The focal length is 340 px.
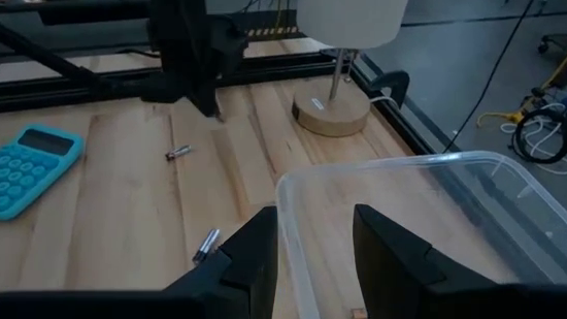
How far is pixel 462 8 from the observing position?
138.12 inches

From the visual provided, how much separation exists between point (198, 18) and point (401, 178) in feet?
1.212

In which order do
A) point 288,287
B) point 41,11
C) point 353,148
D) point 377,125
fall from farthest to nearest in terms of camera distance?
point 41,11, point 377,125, point 353,148, point 288,287

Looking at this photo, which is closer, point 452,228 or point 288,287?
point 288,287

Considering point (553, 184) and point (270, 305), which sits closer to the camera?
point (270, 305)

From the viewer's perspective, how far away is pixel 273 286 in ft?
0.307

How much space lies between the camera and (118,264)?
393 millimetres

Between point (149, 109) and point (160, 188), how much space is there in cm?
19.9

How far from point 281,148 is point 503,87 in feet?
8.321

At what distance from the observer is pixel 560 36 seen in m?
2.859

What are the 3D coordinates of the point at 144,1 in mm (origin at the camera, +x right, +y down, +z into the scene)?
(-347, -394, 829)

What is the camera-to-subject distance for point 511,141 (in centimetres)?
196.3

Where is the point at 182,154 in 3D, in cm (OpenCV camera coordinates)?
(-16.1, -0.8, 53.4)

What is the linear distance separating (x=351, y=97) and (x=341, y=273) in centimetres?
33.6

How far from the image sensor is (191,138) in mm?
563

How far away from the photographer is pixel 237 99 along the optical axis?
652 mm

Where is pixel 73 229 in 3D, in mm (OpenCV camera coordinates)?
(-269, 90, 422)

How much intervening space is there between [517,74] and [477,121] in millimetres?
871

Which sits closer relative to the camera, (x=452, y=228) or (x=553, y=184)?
(x=452, y=228)

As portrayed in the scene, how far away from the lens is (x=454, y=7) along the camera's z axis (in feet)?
11.480

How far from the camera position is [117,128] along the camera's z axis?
570mm

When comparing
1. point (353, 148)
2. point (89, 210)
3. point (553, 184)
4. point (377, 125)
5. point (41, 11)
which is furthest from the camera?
point (553, 184)

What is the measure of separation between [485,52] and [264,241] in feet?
11.187
